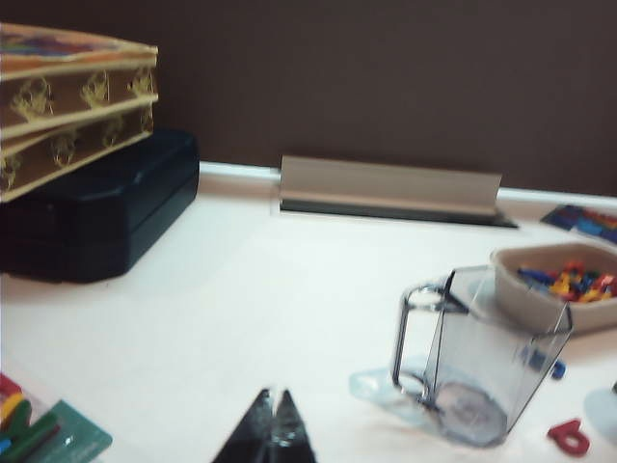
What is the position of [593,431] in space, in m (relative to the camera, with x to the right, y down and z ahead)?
(0.209, 0.150, 0.330)

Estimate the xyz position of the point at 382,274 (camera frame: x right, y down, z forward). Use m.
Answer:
(0.075, 0.048, 0.502)

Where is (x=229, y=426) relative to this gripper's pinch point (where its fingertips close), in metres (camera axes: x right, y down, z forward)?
(-0.049, 0.093, 0.201)

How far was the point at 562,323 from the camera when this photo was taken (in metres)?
0.281

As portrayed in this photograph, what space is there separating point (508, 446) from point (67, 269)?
0.395 meters

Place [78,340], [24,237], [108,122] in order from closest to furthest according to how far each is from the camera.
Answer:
1. [78,340]
2. [24,237]
3. [108,122]

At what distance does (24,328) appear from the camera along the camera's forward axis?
0.355m

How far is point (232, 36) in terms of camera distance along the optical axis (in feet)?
2.087

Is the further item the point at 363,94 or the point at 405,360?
the point at 363,94

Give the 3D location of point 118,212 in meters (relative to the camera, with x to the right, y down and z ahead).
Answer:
(-0.184, -0.019, 0.407)

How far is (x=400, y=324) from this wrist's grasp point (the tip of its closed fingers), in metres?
0.210

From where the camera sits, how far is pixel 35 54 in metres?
0.375

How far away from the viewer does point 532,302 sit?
416mm

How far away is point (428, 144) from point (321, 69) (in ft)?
0.709

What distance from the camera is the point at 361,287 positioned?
47.1 cm

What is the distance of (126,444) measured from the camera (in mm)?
275

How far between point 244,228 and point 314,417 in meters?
0.306

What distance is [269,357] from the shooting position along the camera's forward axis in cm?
35.9

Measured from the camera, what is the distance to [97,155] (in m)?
0.469

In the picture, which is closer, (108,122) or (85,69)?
(85,69)

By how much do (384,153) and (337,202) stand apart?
0.123 meters

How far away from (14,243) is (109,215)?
0.086 metres

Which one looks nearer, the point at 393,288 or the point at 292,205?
the point at 393,288

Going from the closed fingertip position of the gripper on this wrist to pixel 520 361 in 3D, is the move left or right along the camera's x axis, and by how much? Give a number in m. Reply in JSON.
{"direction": "right", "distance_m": 0.132}

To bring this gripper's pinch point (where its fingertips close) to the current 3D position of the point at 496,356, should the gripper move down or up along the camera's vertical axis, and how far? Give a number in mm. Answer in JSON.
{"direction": "down", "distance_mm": 38}

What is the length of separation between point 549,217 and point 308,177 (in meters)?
0.407

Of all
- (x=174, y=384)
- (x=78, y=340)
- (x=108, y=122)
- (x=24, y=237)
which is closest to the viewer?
(x=174, y=384)
